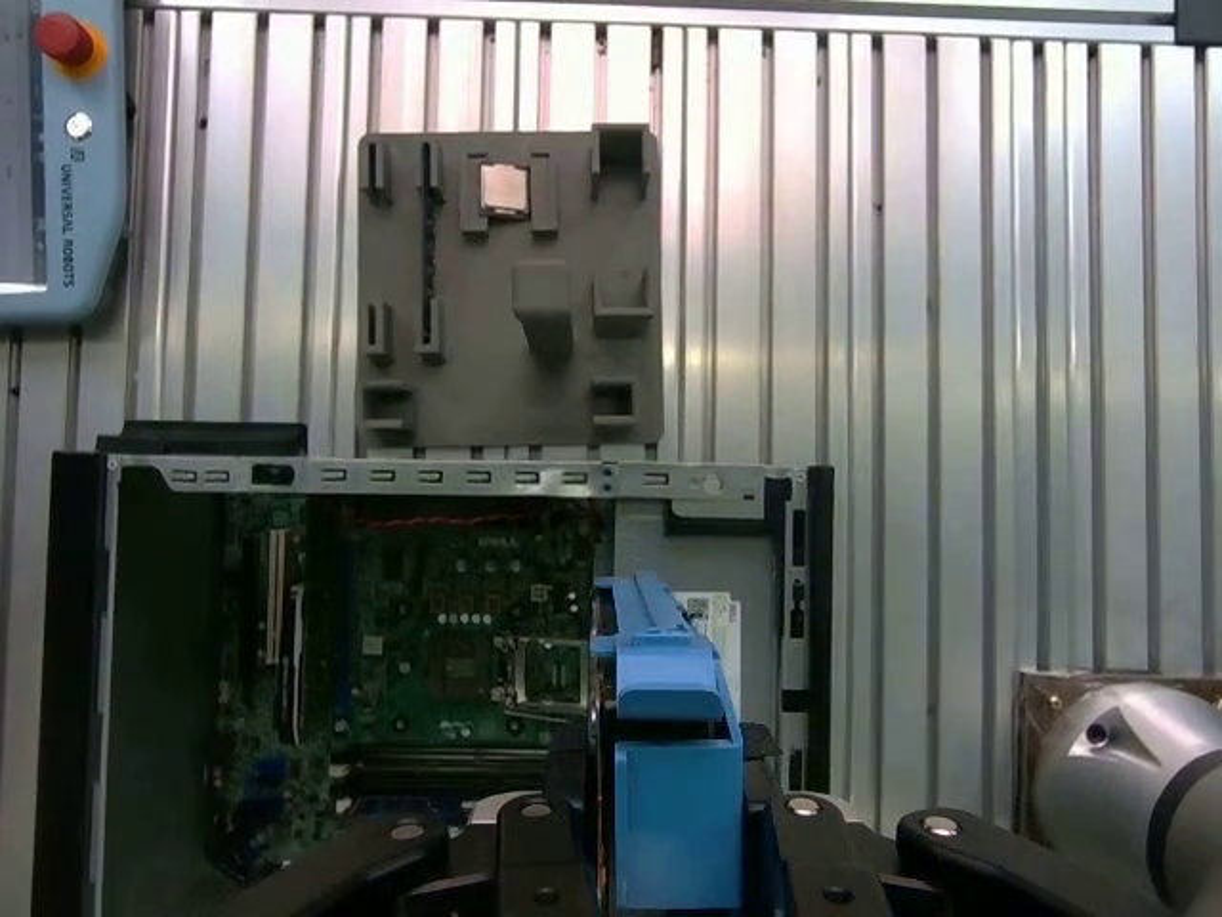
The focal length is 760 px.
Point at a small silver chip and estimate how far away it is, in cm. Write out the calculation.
Location: (503, 182)
Endpoints: (504, 165), (504, 216)
Span in the image = 216 - 165 = 51 px
True span ~ 3.6 cm
Distance from the camera = focal length * true span / span in the image = 760 * 3.6 / 51 = 53.6 cm
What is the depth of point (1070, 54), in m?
0.548
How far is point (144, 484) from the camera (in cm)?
37.1
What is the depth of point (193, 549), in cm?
45.5
